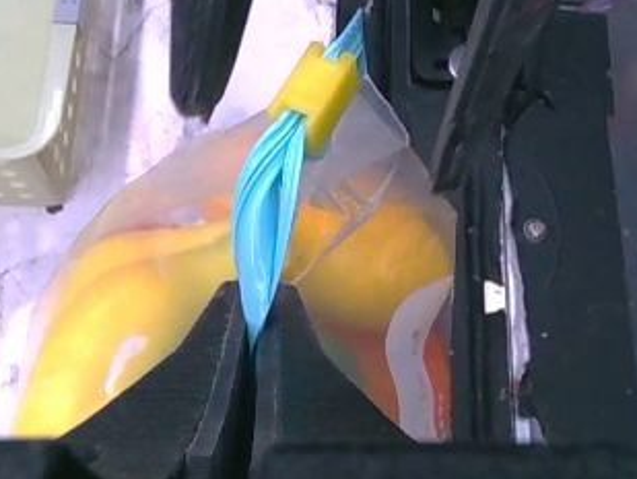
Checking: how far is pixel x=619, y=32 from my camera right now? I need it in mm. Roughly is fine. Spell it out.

Four hundred sixty-nine millimetres

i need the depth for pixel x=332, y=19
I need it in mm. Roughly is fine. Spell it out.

Four hundred fifty-six millimetres

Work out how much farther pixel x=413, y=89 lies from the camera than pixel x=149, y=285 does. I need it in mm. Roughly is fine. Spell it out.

Two hundred forty-five millimetres

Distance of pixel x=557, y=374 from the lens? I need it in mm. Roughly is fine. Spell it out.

Four hundred two millimetres

